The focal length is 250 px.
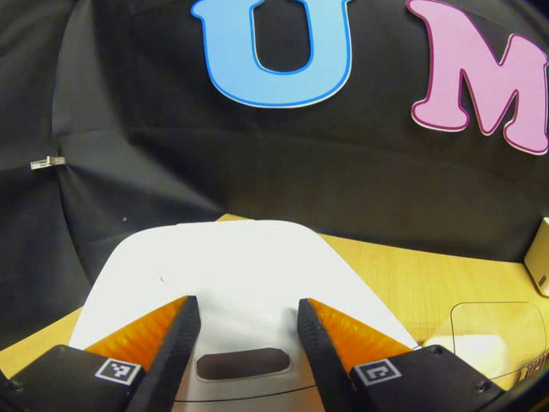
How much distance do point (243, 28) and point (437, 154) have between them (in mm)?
436

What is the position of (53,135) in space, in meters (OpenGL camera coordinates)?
(-0.612, 0.228, -0.461)

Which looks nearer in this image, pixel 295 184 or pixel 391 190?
pixel 391 190

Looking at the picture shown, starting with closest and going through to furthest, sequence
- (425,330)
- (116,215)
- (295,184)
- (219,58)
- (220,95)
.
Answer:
(425,330) < (219,58) < (220,95) < (295,184) < (116,215)

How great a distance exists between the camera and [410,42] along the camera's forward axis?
0.894 ft

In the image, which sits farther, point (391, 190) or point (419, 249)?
point (419, 249)

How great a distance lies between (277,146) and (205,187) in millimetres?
245

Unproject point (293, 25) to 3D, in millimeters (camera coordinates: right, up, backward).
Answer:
(42, 344, -315)

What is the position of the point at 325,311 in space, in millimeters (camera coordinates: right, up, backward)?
(33, -74, -141)

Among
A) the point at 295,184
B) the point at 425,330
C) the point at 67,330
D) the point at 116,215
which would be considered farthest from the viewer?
the point at 116,215

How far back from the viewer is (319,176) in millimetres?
502

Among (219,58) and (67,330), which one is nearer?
(67,330)

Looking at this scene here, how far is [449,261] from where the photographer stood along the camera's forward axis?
49.8cm

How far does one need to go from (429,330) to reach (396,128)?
0.403m

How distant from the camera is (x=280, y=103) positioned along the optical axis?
0.406 metres

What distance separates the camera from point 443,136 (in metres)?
0.354

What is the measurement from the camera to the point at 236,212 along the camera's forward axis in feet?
2.135

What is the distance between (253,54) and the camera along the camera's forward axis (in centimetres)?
36.2

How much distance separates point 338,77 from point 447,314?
1.704ft

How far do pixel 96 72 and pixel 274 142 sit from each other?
0.554 m

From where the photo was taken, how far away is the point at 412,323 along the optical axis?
1.117 feet

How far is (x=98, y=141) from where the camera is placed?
0.542 meters

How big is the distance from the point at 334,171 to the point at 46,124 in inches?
30.22
